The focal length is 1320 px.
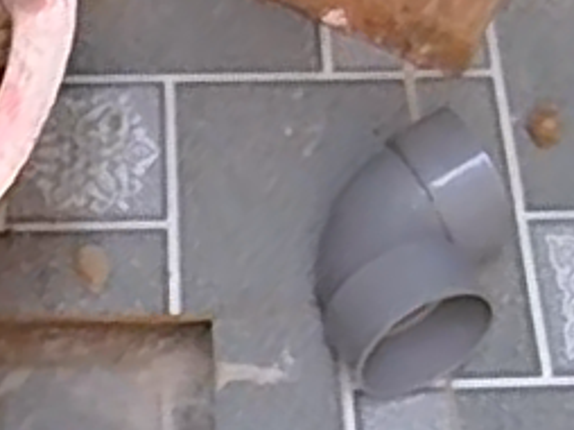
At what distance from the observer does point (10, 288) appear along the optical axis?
2.363ft

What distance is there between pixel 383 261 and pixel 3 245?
22.4cm

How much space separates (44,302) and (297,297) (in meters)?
0.139

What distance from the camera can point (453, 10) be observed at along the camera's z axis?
2.584ft

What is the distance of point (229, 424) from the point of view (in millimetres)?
702

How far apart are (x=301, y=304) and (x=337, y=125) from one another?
0.119m

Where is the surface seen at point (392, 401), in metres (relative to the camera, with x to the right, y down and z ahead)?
(0.056, 0.100, 0.717)

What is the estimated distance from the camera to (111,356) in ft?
2.620

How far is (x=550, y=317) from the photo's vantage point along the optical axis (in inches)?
29.43

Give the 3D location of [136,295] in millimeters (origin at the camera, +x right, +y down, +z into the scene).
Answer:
(-83, 44, 730)

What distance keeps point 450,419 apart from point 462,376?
2.5cm

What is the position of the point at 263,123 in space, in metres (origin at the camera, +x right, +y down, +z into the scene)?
(-0.014, -0.055, 0.792)

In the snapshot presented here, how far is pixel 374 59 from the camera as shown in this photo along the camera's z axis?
807mm

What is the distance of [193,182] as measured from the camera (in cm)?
76.8

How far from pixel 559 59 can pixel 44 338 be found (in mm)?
360

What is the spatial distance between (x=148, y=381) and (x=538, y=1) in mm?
342

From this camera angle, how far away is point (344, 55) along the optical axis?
0.807 metres

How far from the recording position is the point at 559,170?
0.786 metres
